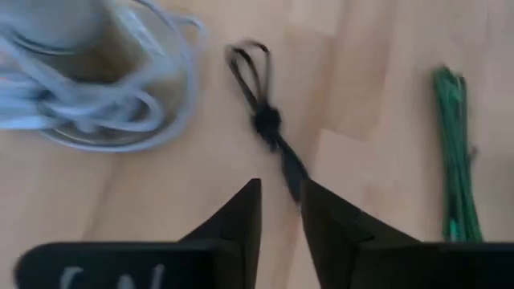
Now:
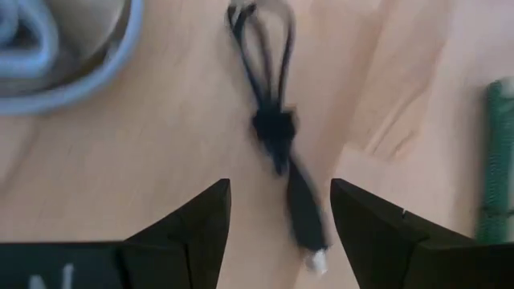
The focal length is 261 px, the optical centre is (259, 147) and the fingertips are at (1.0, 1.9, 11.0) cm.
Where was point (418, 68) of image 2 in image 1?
[373, 67]
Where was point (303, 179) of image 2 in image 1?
[293, 156]
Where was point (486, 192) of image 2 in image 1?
[447, 151]
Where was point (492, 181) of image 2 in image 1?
[451, 143]
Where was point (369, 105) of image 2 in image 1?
[339, 98]
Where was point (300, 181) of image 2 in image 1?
[289, 157]
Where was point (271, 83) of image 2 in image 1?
[260, 90]
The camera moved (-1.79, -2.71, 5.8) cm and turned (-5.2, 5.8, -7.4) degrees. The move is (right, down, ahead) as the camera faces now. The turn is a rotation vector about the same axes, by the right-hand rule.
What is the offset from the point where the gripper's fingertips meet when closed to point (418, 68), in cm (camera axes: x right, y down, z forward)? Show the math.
Same point in image 1: (373, 67)
Lens distortion: small
Without the rotation = (373, 67) rotated by (5.2, -5.8, 7.4) degrees = (356, 58)
Disparity in x = 356 − 418 = -62 px
Pixels from centre = 356 − 259 = 97 px
Depth = (focal length × move right − pixels from centre × move ahead) ÷ disparity = (261 × (-1.79) − 97 × 5.8) ÷ (-62) = (-467.19 − 562.6) ÷ (-62) = -1029.79 ÷ (-62) = 16.6 cm
Right of the camera = (x − centre x) × depth ÷ focal length = (418 − 259) × 16.6 ÷ 261 = 10.1 cm
Down from the camera = (y − centre y) × depth ÷ focal length = (68 − 147) × 16.6 ÷ 261 = -5.0 cm
From the fingertips = (right, down, depth) − fingertips = (10.1, -5.0, 16.6) − (1.0, 1.9, 11.0) = (9.1, -6.9, 5.6) cm
Between the fingers? no
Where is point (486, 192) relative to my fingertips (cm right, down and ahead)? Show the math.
Same point in image 1: (447, 151)
Lens distortion: small
Without the rotation = (447, 151) rotated by (5.2, -5.8, 7.4) degrees = (409, 149)
Disparity in x = 409 − 486 = -77 px
Pixels from centre = 409 − 259 = 150 px
Depth = (focal length × move right − pixels from centre × move ahead) ÷ disparity = (261 × (-1.79) − 150 × 5.8) ÷ (-77) = (-467.19 − 870) ÷ (-77) = -1337.19 ÷ (-77) = 17.4 cm
Right of the camera ≈ 15.4 cm
Down from the camera ≈ 3.0 cm
From the fingertips = (right, down, depth) − fingertips = (15.4, 3.0, 17.4) − (1.0, 1.9, 11.0) = (14.4, 1.1, 6.4) cm
Between the fingers? no
